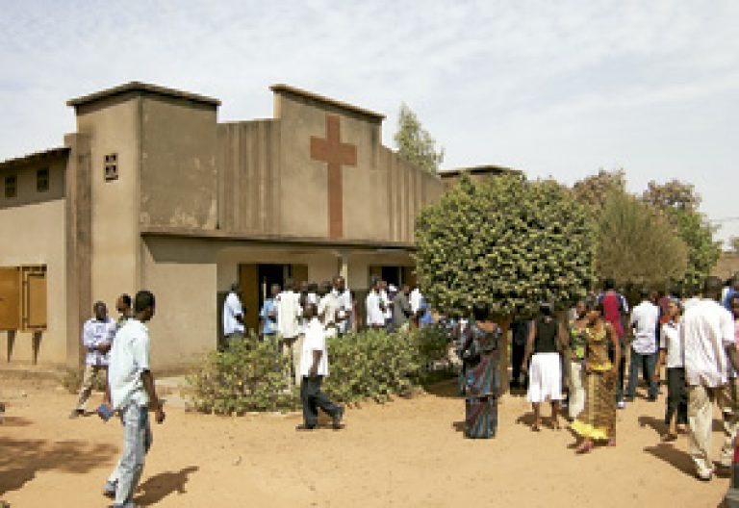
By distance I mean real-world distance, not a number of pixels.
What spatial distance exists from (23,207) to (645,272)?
21.0 m

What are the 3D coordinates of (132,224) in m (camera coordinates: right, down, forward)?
(-4.26, -0.53, 11.80)

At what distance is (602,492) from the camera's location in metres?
6.12

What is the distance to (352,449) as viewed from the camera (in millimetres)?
7785

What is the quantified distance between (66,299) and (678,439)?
10860mm

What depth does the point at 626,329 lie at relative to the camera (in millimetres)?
11422

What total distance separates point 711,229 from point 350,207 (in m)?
28.7

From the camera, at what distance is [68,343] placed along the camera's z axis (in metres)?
12.6

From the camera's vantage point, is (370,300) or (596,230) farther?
(370,300)

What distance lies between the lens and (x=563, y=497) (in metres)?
5.96

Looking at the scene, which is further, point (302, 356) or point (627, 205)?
point (627, 205)

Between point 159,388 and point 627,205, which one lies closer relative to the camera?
point 159,388

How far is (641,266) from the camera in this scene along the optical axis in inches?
983

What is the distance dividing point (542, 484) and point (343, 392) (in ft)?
13.8

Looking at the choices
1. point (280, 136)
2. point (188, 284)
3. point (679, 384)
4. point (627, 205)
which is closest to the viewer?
point (679, 384)

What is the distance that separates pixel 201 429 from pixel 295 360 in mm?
2055

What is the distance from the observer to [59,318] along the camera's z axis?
13117mm

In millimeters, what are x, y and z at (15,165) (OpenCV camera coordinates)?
(-7466, -1879, 13859)

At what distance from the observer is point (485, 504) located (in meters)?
5.87

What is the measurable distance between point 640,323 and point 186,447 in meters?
6.97

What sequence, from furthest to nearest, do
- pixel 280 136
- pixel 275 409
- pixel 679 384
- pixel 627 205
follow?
1. pixel 627 205
2. pixel 280 136
3. pixel 275 409
4. pixel 679 384

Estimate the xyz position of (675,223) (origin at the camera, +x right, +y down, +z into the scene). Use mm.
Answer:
(16209, -1603, 34719)

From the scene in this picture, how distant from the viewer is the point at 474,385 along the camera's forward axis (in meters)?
8.34
